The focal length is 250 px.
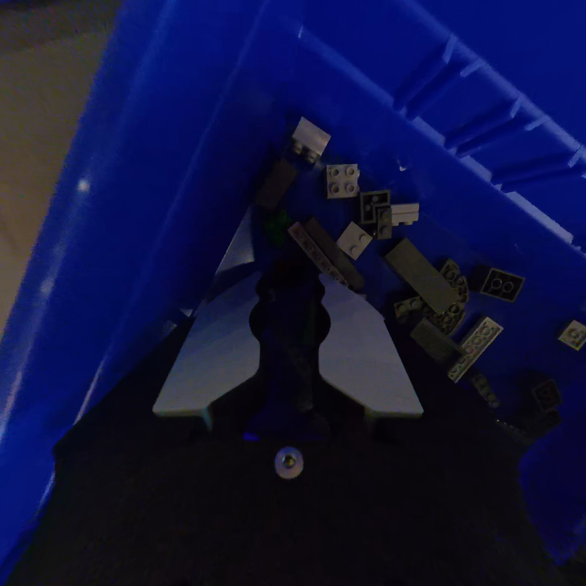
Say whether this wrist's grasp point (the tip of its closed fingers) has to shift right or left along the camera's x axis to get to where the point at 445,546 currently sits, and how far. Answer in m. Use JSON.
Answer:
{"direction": "right", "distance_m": 0.026}

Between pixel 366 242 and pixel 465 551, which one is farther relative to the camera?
pixel 366 242

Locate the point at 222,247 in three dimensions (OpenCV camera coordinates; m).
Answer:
(-0.036, -0.023, 0.125)

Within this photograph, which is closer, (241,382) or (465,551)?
(465,551)

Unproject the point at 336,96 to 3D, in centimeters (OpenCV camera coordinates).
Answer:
(1.6, -7.5, 9.4)

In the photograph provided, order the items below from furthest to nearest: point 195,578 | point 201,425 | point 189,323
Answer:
point 189,323 > point 201,425 > point 195,578

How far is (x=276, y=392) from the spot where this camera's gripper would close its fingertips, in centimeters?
7.9

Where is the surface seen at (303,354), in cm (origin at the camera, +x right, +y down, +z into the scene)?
(0.7, 3.9, 15.8)

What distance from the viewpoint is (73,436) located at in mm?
56

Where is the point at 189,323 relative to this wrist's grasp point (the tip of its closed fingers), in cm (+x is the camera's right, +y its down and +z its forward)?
(-3.6, 2.0, -5.4)

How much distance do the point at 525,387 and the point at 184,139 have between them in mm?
250

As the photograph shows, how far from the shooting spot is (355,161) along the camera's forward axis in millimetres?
129

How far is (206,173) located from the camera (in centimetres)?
6.9

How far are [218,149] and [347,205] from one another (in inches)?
3.51

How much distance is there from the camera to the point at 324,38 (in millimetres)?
75

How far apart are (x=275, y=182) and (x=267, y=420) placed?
0.475 ft

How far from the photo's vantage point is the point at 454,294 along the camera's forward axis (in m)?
0.143

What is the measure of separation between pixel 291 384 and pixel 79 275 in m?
0.141

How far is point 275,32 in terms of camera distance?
0.209ft

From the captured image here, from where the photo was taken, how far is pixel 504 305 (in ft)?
0.528

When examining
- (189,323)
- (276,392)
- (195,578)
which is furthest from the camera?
(276,392)

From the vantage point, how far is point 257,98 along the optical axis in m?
0.074

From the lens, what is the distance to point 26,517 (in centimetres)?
7.8

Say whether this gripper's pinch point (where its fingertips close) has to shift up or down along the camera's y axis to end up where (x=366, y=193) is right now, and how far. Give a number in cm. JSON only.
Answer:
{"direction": "up", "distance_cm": 4.3}

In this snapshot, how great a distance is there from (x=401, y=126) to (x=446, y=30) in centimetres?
3.4

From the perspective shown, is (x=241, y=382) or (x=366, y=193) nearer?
(x=241, y=382)
